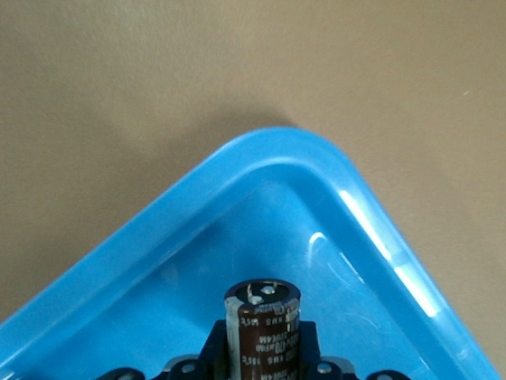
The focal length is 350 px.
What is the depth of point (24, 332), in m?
0.14
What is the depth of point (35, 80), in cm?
14.5
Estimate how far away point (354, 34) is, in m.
0.16
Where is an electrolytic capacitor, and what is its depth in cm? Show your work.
Position in the image: (262, 307)
Opposite edges: (229, 346), (298, 346)
Size in pixels = 298 − 229 = 69 px
Real size ≈ 2.7 cm
Depth = focal length × real size / size in pixels = 350 × 2.7 / 69 = 13.7 cm
